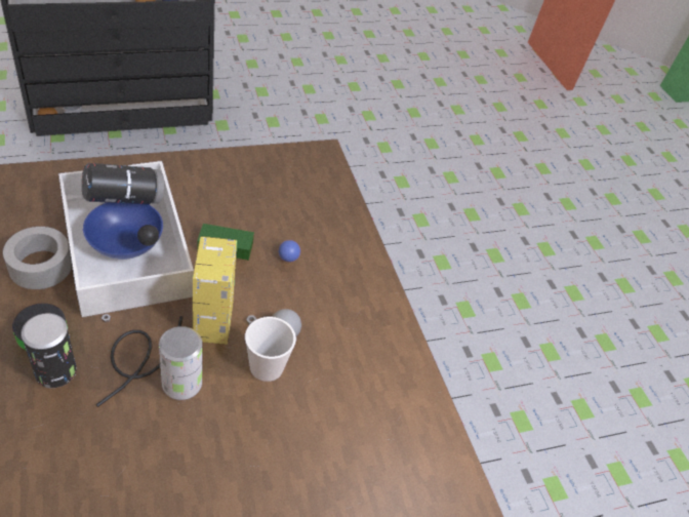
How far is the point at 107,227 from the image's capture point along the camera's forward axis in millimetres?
1343

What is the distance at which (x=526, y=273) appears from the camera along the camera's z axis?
2.748 metres

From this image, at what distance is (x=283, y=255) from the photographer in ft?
4.427

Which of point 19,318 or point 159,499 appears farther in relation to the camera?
point 19,318

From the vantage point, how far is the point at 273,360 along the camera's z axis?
1.121m

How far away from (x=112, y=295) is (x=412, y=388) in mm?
551

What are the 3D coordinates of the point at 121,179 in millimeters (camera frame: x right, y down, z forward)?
(-414, -148, 1273)

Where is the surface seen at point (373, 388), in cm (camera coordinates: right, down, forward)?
(5.1, 22.6, 121.2)

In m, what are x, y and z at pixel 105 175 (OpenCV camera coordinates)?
(-0.440, -0.152, 1.258)

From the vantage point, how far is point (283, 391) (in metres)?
1.179

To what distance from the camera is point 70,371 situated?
1.108 meters

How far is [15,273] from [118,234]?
0.208m

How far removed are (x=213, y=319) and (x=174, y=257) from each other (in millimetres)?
221

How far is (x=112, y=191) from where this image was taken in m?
1.268

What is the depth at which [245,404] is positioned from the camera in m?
1.151

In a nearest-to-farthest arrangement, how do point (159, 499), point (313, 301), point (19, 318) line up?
point (159, 499) < point (19, 318) < point (313, 301)

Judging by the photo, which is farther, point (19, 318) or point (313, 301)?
point (313, 301)

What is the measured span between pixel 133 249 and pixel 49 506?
50.4 centimetres

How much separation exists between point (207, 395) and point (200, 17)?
6.188 feet

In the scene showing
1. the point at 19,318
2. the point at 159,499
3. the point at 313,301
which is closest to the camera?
the point at 159,499

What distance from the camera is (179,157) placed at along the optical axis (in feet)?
5.018

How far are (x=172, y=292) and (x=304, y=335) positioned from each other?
25.1 cm
